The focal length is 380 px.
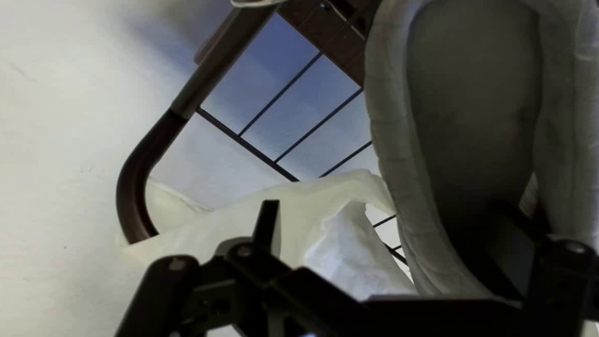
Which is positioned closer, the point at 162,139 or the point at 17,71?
the point at 162,139

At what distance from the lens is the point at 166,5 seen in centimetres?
70.1

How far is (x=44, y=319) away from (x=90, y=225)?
11.1 centimetres

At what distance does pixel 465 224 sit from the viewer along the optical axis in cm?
20.0

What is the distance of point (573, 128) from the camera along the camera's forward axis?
144mm

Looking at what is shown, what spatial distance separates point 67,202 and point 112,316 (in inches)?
5.81

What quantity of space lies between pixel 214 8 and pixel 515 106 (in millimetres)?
731

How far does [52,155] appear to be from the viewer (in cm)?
48.3

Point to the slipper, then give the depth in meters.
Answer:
[474, 92], 0.159 meters

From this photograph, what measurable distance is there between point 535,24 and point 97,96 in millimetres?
562

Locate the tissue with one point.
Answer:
(310,205)

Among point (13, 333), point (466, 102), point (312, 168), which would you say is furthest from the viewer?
point (312, 168)

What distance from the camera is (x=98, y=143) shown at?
52.5 cm

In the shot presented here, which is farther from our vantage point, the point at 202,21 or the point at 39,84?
the point at 202,21

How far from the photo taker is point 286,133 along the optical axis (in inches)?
27.64

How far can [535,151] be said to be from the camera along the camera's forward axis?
0.168 metres

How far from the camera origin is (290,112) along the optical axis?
708mm

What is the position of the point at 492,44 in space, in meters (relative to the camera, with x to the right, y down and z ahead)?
(0.076, -0.049, 0.146)

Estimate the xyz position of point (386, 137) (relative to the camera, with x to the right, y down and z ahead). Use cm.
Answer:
(3.8, -1.4, 16.3)
